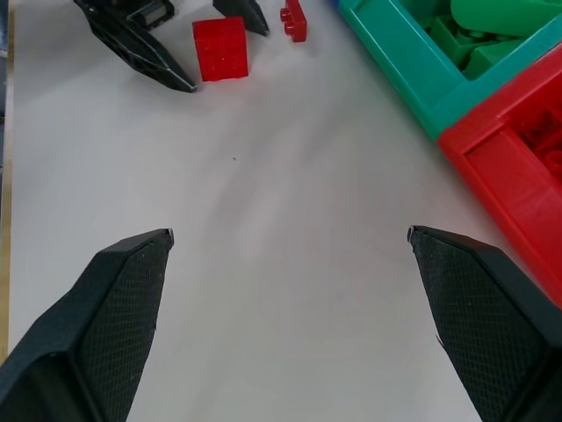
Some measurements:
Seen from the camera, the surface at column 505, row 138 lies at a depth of 16 cm.
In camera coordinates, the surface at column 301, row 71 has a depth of 25 cm.
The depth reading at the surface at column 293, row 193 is 20 cm.
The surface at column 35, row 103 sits 23 cm from the camera.
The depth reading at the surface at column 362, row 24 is 22 cm.
